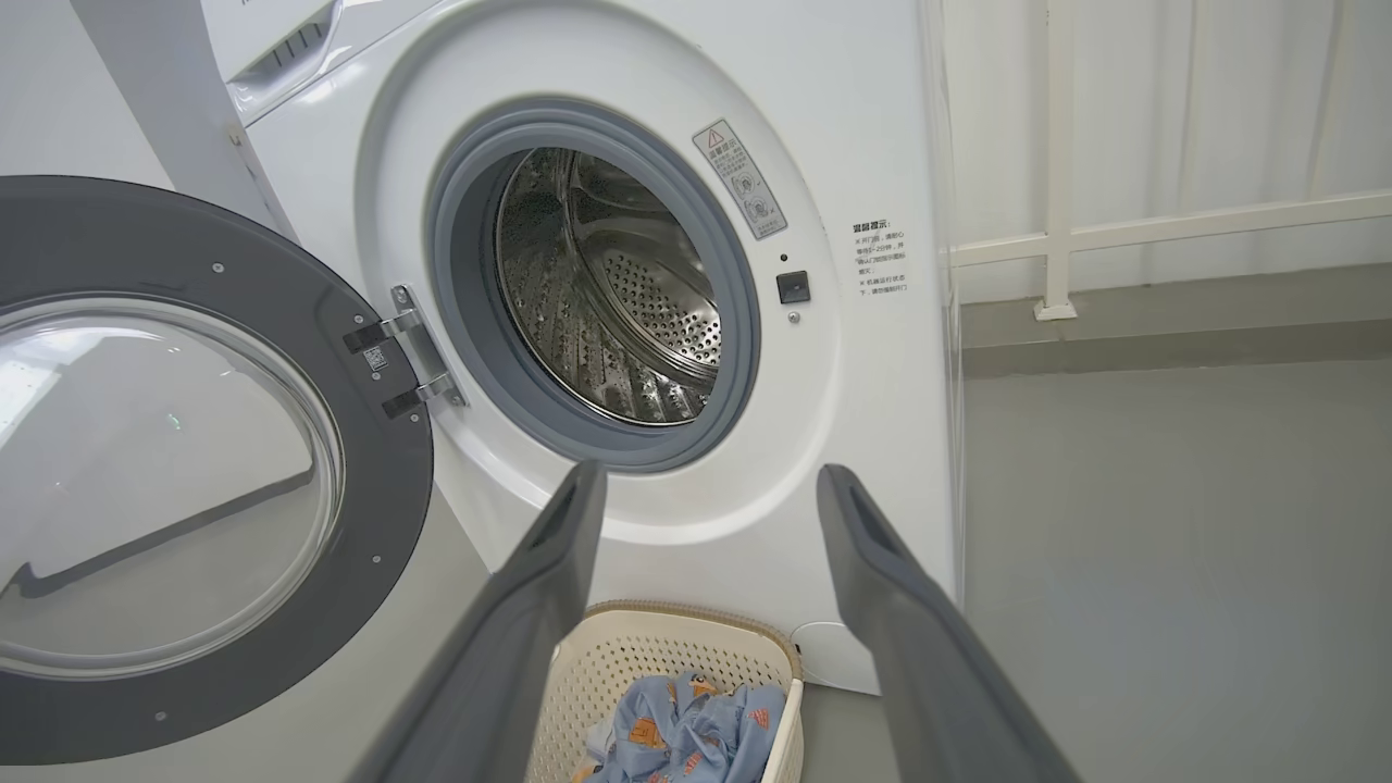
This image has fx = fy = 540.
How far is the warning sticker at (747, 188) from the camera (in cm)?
34.3
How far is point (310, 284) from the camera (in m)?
0.454
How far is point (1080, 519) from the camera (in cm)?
69.3
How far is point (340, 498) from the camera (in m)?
0.491
